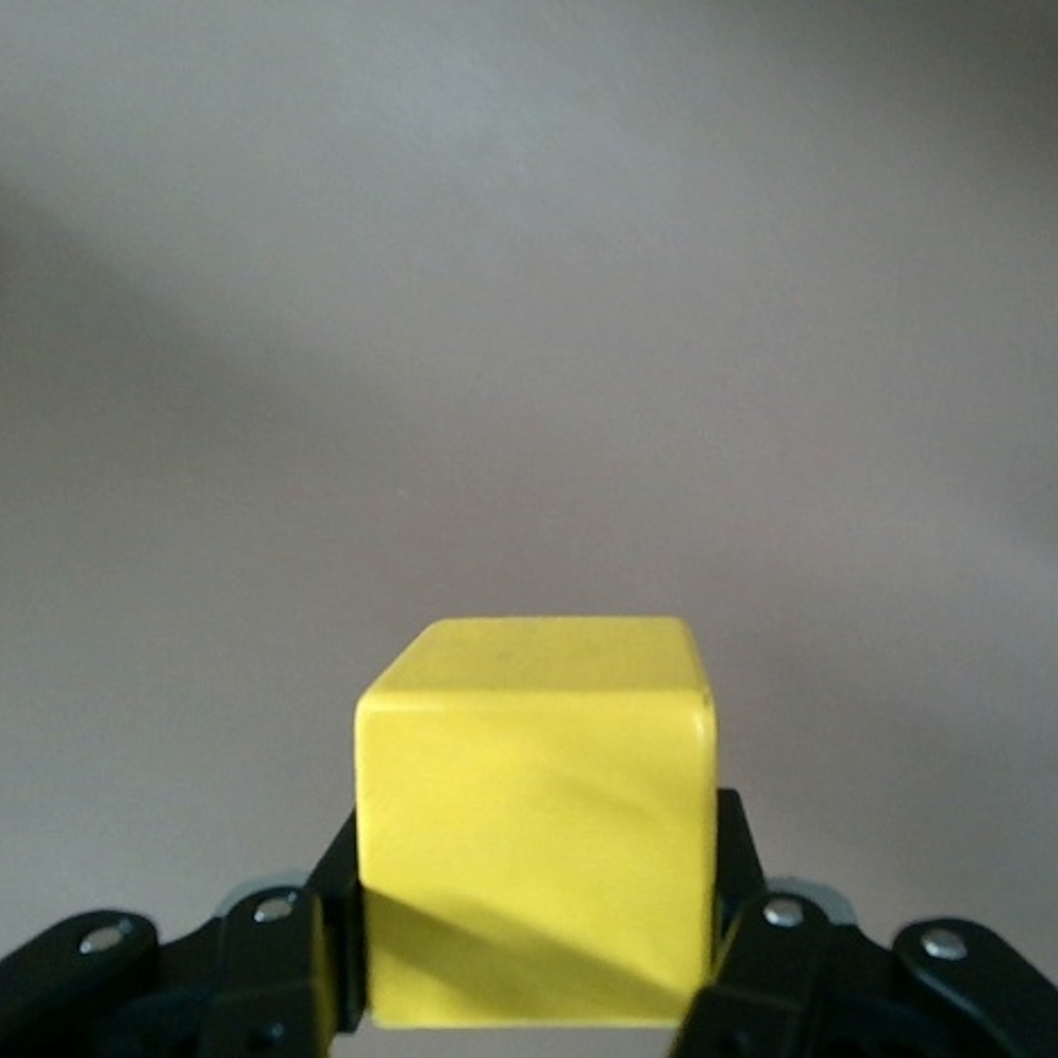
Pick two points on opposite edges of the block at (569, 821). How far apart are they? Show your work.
Real size ~ 5.1 cm
Edge pixels: (359, 821), (714, 821)
Size in the image = 714 - 359 = 355 px
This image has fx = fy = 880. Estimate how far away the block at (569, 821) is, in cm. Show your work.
Distance from the camera = focal length * real size / size in the image = 880 * 5.1 / 355 = 12.6 cm
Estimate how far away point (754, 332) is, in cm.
44.3
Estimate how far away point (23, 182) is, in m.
0.486
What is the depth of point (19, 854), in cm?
57.0
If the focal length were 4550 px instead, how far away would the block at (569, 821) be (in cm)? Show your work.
Distance from the camera = focal length * real size / size in the image = 4550 * 5.1 / 355 = 65.4 cm
